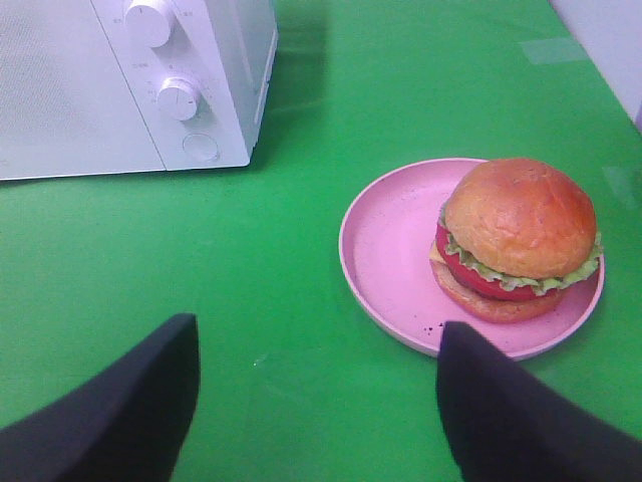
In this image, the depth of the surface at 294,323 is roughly 418 mm.
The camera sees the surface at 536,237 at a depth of 330 mm.
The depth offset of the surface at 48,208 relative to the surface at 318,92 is -85 mm.
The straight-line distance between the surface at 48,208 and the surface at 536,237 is 484 mm.
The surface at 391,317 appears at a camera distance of 402 mm.
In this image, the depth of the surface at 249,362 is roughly 400 mm.
